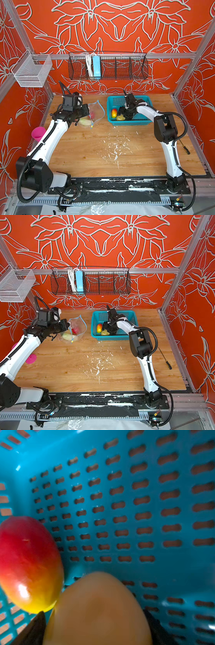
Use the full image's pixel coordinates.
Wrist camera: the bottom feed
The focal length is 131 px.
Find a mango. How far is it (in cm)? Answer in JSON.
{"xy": [26, 563], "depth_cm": 8.8}
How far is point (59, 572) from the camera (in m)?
0.103
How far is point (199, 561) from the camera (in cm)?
7.5
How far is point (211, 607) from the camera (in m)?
0.077
